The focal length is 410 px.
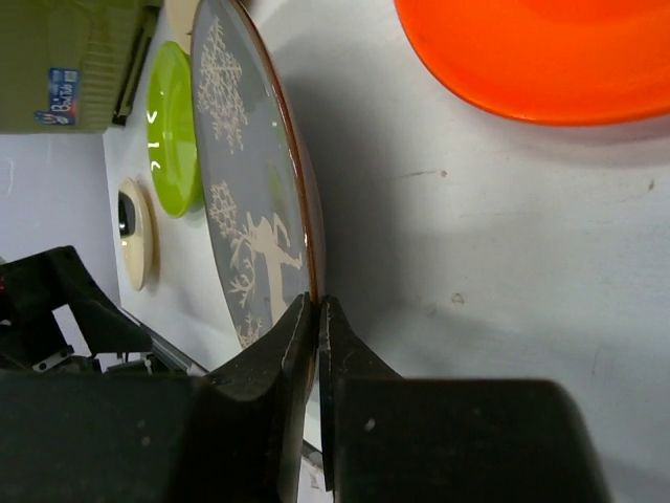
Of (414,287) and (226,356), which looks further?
(226,356)

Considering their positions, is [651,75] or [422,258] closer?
[651,75]

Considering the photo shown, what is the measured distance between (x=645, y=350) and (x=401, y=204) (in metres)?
0.096

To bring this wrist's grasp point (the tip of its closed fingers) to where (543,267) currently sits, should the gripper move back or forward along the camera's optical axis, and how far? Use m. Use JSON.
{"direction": "back", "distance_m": 0.023}

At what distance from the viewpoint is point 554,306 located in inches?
4.91

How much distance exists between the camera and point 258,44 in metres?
0.148

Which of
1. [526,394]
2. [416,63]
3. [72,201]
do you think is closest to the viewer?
[526,394]

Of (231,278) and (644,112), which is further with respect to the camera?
(231,278)

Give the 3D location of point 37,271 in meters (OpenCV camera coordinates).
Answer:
(-0.253, 0.012, 0.344)

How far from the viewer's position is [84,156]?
76.4 cm

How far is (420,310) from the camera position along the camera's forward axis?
170 millimetres

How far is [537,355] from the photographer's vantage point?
131 mm

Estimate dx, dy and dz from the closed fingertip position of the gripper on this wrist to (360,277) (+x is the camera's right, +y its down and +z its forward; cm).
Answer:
(1.9, -0.7, 5.0)

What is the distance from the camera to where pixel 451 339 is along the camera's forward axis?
158 millimetres

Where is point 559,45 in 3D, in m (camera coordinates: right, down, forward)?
(0.059, -0.056, 0.107)

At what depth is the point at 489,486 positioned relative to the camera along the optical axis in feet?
0.098

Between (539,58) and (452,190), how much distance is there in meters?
0.051

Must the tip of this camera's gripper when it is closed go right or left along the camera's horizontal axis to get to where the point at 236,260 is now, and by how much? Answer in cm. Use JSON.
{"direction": "left", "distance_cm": 5.7}

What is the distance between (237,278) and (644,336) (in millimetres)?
216

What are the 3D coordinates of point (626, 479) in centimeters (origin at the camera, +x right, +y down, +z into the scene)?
(8.2, 6.2, 11.4)

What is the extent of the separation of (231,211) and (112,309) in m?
0.178

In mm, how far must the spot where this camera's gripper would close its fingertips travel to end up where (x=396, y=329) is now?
50

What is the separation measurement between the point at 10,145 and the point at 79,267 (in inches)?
20.32

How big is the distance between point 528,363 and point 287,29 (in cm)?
20.4

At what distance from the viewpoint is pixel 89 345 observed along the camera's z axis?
1.197ft

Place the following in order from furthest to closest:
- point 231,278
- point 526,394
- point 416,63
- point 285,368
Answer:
point 231,278, point 416,63, point 285,368, point 526,394

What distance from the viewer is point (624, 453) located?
0.114 meters
